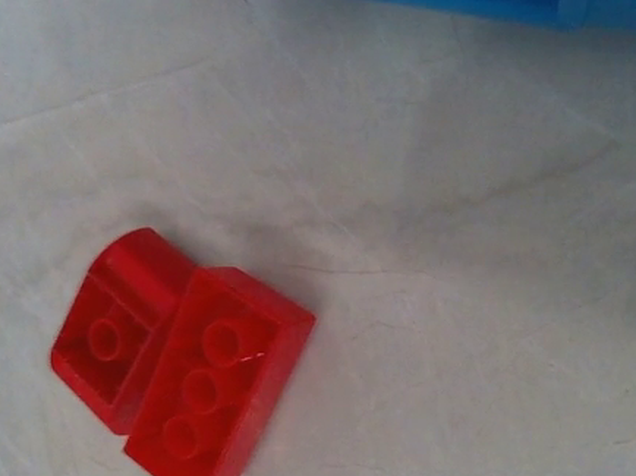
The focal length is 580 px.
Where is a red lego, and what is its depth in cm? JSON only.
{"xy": [239, 334], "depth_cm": 15.2}
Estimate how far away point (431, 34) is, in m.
0.147
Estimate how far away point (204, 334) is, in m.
0.157
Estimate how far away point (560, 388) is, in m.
0.141
